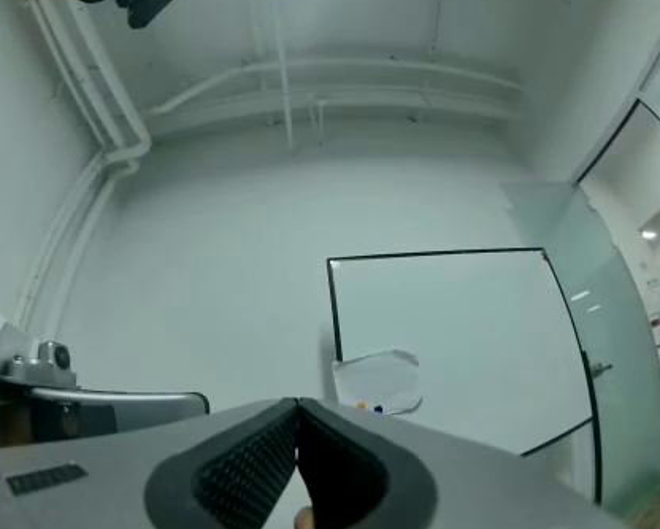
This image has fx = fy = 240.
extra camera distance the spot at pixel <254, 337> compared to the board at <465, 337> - 0.26 m
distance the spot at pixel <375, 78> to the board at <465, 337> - 2.28 m
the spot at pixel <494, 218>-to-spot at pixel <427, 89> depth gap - 0.26 m
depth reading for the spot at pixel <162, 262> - 1.33 m
